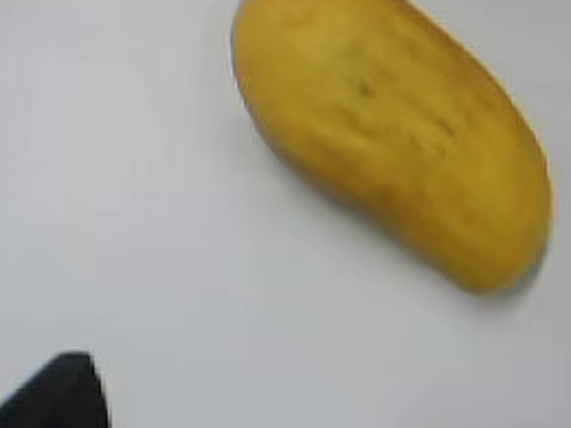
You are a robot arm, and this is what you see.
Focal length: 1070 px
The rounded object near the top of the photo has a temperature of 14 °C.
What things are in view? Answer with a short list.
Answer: Yellow mango-like object, pale surface, dark gripper tip
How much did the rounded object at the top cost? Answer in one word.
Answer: Unknown
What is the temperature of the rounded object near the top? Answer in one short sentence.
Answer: Its temperature is 14 °C.
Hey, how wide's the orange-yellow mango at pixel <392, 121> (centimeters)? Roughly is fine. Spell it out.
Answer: six centimetres
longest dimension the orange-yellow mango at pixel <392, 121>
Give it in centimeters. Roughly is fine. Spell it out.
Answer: eleven centimetres
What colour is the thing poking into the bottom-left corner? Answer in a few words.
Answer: Black
